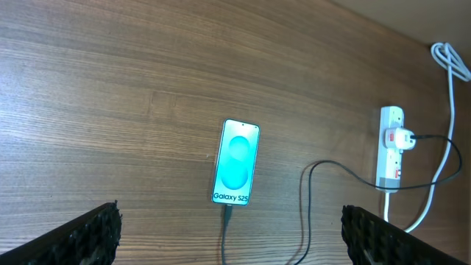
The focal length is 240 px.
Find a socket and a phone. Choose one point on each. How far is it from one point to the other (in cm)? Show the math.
Socket: at (390, 155), depth ≈ 55.8 cm
Phone: at (241, 132), depth ≈ 42.5 cm
Difference across the image ≈ 35.9 cm
Depth difference = 55.8 − 42.5 = 13.3 cm
Total distance = √(difference across the image² + depth difference²) = √(35.9² + 13.3²) = 38.3 cm
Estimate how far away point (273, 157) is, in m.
0.459
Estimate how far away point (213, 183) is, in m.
0.409
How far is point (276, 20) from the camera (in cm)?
47.8
